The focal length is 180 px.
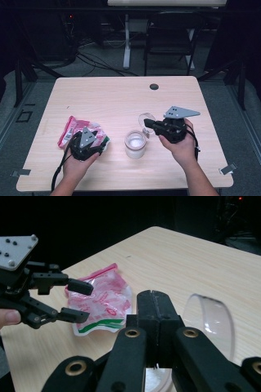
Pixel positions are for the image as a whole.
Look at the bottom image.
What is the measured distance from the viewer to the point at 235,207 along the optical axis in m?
1.712

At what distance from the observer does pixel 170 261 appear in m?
0.494

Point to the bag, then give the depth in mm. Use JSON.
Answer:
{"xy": [105, 297], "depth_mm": 379}

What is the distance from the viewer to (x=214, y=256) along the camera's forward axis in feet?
1.586

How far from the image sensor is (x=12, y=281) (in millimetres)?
211

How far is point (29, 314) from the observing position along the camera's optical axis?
0.752 ft

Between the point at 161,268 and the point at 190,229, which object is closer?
the point at 161,268

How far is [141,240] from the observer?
62.1 centimetres

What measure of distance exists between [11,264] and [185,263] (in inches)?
15.80

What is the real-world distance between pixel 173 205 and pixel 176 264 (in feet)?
4.038

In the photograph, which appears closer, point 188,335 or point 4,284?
point 188,335

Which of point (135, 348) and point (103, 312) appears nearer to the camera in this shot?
point (135, 348)

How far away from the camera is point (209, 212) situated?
4.903 ft

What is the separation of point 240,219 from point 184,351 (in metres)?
2.120

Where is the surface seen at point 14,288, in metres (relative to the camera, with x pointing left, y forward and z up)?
(0.146, 0.226, 0.007)

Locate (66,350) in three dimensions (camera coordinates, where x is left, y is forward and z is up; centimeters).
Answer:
(11.8, 33.1, -10.5)

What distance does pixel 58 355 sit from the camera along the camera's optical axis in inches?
12.84

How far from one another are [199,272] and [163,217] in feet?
4.130
